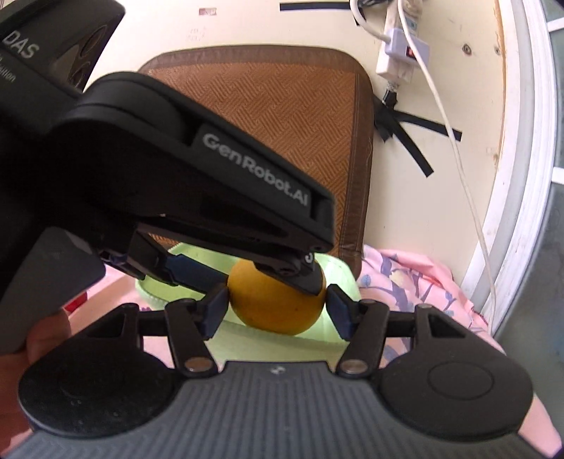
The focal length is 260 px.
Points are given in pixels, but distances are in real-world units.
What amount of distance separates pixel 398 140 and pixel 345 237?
17.1 cm

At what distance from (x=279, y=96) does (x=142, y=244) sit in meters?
0.290

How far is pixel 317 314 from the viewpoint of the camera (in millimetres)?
130

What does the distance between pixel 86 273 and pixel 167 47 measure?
1.391 ft

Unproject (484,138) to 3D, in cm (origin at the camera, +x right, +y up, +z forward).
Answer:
(37.2, 15.6, 33.8)

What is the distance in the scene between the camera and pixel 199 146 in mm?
56

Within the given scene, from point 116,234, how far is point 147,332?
3.7cm

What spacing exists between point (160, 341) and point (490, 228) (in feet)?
1.697

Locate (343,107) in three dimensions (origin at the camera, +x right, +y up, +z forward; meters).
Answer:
(0.094, 0.164, 0.331)

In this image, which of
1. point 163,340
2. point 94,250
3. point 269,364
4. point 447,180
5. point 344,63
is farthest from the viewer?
point 447,180

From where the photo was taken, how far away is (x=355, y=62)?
1.039 feet

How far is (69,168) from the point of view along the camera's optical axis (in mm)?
55

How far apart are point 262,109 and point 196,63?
0.131m

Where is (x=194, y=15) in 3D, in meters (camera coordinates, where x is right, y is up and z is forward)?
(-0.134, 0.349, 0.318)

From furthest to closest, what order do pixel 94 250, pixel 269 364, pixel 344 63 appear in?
pixel 344 63, pixel 94 250, pixel 269 364

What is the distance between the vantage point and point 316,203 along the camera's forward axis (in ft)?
0.265

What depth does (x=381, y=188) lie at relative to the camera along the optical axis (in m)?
0.379

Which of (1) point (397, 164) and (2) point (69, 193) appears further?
(1) point (397, 164)

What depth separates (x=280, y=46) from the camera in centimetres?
32.1

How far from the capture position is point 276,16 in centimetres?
31.5

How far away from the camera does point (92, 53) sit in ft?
0.251

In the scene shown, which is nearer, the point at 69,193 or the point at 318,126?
the point at 69,193

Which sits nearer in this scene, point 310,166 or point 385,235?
point 310,166
